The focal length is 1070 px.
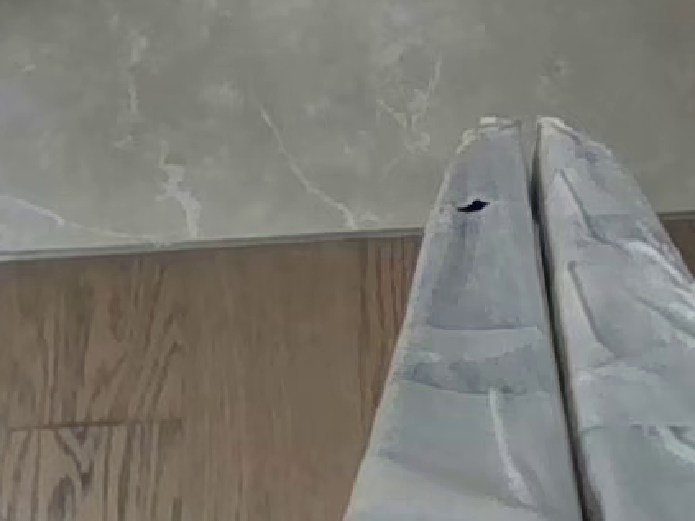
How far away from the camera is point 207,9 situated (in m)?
0.88

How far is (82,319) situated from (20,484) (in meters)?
0.12

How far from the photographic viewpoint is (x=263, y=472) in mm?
774

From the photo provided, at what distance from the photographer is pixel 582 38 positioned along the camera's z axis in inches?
33.21

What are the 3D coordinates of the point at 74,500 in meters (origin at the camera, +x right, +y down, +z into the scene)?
(-0.191, 0.170, 0.782)

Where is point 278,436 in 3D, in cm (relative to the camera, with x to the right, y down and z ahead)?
(-4.7, 12.7, 78.0)

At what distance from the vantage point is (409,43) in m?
0.86

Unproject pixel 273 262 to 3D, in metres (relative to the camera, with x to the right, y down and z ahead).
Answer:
(-0.054, 0.002, 0.817)

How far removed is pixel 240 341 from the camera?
2.632 ft

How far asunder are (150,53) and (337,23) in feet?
0.50

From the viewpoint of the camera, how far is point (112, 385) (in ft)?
2.63

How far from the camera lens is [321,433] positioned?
778 millimetres

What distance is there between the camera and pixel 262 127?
84.8 centimetres

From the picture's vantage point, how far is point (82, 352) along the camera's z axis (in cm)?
81.1
